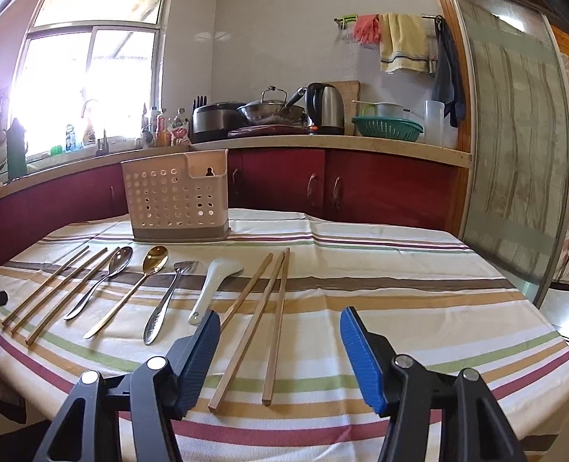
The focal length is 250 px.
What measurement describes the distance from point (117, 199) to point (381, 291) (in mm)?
993

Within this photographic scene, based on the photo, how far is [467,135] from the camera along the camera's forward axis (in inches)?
31.94

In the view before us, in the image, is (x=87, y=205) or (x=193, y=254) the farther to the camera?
(x=87, y=205)

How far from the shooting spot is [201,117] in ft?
3.778

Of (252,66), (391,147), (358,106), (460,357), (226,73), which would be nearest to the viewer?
(460,357)

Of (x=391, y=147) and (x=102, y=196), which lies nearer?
(x=391, y=147)

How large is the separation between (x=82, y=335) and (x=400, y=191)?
71.5cm

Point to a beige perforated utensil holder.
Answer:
(176,198)

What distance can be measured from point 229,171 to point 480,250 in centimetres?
144.1

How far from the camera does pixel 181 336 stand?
0.182 m

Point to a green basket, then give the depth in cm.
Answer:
(388,126), 80.8 cm

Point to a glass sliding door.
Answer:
(514, 140)

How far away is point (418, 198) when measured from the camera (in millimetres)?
588

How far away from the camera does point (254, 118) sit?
106.2 centimetres

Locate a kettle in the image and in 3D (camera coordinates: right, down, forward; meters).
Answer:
(324, 108), at (0.150, -0.458, 0.825)

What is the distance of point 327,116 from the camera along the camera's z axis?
0.835m

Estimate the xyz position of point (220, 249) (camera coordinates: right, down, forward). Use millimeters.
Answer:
(-95, 27, 355)

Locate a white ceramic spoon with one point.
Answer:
[214, 288]

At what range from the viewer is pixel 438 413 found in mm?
104

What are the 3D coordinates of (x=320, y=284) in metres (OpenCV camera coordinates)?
(0.040, 0.059, 0.264)

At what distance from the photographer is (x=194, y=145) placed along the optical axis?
1047mm

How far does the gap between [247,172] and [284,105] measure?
0.373 m
